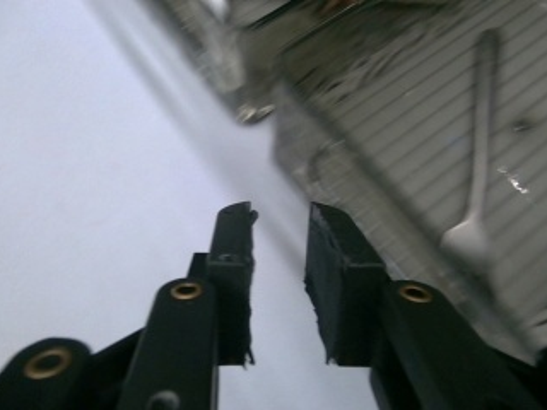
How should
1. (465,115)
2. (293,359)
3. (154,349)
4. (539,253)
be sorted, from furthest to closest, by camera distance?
1. (465,115)
2. (539,253)
3. (293,359)
4. (154,349)

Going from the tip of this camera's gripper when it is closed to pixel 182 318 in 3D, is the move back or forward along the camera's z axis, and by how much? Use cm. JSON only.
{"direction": "back", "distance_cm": 5.1}

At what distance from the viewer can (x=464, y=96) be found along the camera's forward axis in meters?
0.228

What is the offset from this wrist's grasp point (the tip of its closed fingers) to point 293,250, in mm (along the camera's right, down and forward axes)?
(11, 15, 82)

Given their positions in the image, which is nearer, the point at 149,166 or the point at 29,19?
the point at 149,166

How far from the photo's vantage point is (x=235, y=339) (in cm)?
7.7

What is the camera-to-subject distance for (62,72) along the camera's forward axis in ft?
0.742

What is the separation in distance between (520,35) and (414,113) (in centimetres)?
9.1

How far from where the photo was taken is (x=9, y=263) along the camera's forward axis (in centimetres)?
18.6

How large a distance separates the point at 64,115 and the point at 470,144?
240 mm

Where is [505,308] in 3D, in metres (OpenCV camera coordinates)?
(0.112, 0.051, 0.190)

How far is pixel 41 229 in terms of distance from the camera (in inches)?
7.59

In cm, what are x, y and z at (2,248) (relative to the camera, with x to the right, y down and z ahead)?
(-14.7, 2.4, 18.8)

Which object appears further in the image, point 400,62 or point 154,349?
point 400,62

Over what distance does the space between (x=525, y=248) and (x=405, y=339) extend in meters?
0.174

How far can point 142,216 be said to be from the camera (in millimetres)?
198

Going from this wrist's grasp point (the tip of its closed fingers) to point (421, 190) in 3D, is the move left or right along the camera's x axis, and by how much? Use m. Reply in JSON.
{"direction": "right", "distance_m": 0.080}

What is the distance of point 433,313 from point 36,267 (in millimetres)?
195

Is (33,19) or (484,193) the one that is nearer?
(484,193)

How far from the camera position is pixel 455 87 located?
230 mm

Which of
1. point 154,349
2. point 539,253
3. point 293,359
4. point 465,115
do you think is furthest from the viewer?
point 465,115

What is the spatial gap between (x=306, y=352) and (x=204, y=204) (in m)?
0.092

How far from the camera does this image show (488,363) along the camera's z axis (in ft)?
0.183

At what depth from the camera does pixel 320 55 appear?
0.182 metres

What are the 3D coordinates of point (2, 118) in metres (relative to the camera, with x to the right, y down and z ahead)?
(-0.167, -0.053, 0.214)

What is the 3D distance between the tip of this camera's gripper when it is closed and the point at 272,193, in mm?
93

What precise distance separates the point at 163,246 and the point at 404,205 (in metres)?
0.130
